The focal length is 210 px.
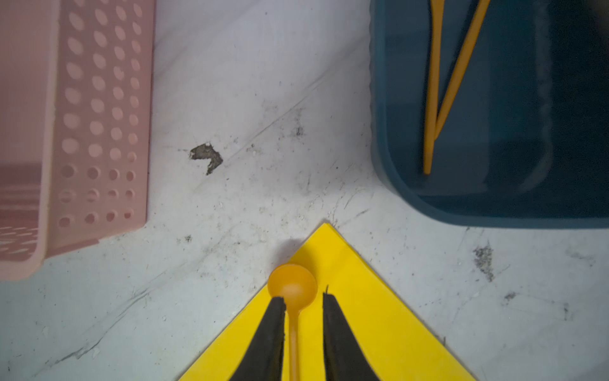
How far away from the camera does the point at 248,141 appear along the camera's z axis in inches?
7.74

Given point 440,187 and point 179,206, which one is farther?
point 179,206

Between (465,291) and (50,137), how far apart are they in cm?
30.5

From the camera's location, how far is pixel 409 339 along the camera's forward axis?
7.02 inches

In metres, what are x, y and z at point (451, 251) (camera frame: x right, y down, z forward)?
(0.127, 0.053, 0.180)

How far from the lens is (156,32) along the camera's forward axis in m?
0.205

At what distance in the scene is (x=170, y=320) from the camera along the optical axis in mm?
198

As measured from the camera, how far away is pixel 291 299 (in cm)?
17.4

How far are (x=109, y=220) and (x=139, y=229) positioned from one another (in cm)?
4.5

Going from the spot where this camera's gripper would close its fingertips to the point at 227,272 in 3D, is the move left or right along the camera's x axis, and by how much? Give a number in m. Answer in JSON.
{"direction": "left", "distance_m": 0.064}

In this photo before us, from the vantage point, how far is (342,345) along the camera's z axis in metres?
0.066

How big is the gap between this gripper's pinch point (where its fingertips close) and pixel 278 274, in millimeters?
83

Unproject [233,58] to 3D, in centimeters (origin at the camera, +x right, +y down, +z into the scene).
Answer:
(-6.2, -11.0, 20.0)

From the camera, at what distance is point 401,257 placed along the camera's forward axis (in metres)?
0.183

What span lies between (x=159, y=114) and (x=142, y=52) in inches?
1.92

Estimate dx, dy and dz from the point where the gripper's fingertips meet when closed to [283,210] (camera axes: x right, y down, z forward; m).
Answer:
(-0.014, -0.029, 0.098)

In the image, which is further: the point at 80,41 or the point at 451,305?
the point at 451,305

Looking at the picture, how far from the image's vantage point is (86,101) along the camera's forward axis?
5.59 inches

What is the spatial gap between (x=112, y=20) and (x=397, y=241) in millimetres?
275

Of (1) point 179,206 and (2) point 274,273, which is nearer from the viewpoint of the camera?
(2) point 274,273

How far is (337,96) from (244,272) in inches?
6.67

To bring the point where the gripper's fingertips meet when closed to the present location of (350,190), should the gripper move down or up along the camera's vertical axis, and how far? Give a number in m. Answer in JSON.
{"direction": "up", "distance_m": 0.046}

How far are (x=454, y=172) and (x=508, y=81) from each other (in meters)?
0.084

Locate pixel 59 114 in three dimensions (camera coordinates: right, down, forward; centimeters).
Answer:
(-14.2, -3.9, 12.6)

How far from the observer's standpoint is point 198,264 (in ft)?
0.646
